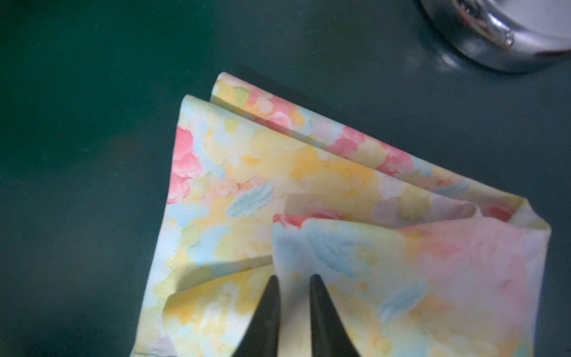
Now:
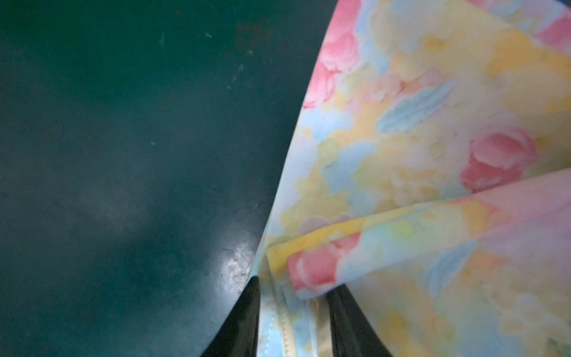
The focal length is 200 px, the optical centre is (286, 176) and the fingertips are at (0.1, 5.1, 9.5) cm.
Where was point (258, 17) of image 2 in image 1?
[127, 134]
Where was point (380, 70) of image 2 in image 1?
[219, 176]
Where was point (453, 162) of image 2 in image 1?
[292, 235]
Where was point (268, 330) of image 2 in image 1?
out of view
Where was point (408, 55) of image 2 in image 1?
[236, 167]
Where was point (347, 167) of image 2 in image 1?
[209, 245]
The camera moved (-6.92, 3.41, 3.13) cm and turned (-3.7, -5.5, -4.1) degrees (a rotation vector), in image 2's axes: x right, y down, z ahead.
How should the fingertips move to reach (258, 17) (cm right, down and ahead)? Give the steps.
In image 1: (127, 134)
Lens distortion: small
Corrected for the turn = (127, 134) rotated by (3.7, 5.5, 4.1) degrees = (157, 114)
Parallax in x = 157 - 258 = -101 px
Pixels from centre = 157 - 286 = -129 px
Depth = (focal length × move right - pixels from centre × move ahead) / parallax = (200 × (-6.92) - (-129) × 3.13) / (-101) = (-1384 - (-403.77)) / (-101) = -980.23 / (-101) = 9.7 cm
Right of the camera ≈ -1.4 cm
Down from the camera ≈ -7.2 cm
From the fingertips = (right, down, depth) - fingertips = (-1.4, -7.2, 9.7) - (0.1, 5.1, 9.5) = (-1.5, -12.3, 0.2) cm
Between the fingers? no
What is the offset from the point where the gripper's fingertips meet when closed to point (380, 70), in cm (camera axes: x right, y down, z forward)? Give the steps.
In image 1: (219, 176)
Lens distortion: small
Corrected for the turn = (219, 176) rotated by (3.7, 5.5, 4.1) degrees = (240, 159)
Parallax in x = 240 - 380 = -140 px
Pixels from centre = 240 - 286 = -46 px
Depth = (focal length × move right - pixels from centre × move ahead) / parallax = (200 × (-6.92) - (-46) × 3.13) / (-140) = (-1384 - (-143.98)) / (-140) = -1240.02 / (-140) = 8.9 cm
Right of the camera ≈ 4.1 cm
Down from the camera ≈ -4.4 cm
From the fingertips = (right, down, depth) - fingertips = (4.1, -4.4, 8.9) - (0.1, 5.1, 9.5) = (4.0, -9.5, -0.6) cm
Between the fingers? no
